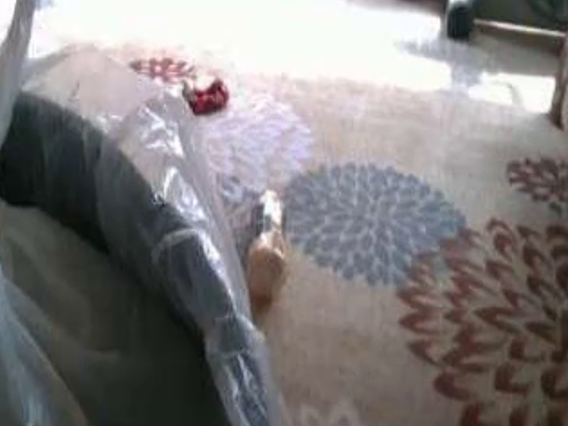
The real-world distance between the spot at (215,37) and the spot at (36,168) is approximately 1.77 m.
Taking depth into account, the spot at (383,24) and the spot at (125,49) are 0.91 m apart.
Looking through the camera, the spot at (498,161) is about 1.36 m away.
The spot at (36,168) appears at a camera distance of 0.21 m.
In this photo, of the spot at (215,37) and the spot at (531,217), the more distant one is the spot at (215,37).
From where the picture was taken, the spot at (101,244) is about 0.20 m away.
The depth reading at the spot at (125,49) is 1.75 m.
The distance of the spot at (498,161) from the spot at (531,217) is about 0.20 m.
